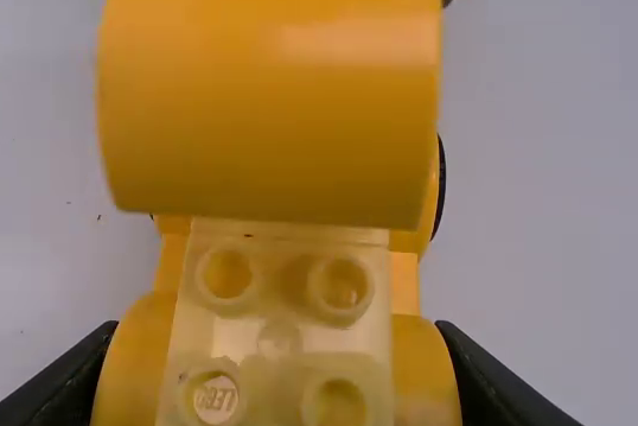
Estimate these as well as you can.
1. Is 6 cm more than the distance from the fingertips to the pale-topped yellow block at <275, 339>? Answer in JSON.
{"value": true}
